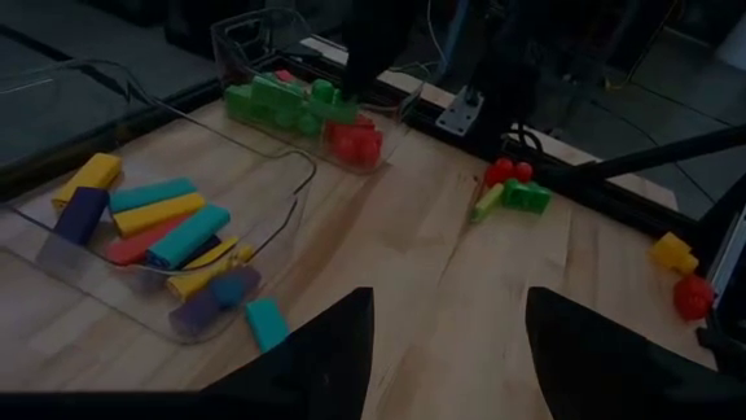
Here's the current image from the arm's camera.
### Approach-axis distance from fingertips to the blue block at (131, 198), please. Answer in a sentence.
The blue block at (131, 198) lies ahead of the gripper tips, along the gripper axis, by 29 centimeters.

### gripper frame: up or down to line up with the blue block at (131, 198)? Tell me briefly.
Shift down.

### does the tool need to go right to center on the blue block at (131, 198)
No

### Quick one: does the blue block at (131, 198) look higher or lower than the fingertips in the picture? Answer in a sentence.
The blue block at (131, 198) is higher in the picture.

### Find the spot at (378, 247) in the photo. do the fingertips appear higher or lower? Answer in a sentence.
The fingertips are lower in the photo.

